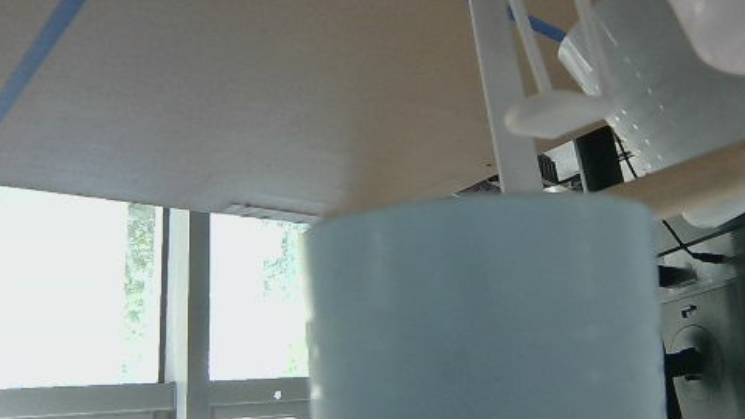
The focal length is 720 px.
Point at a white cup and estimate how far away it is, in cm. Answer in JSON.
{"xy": [485, 326], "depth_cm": 9.3}
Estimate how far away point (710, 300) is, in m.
0.656
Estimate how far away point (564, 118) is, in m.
0.167
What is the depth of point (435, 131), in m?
0.564
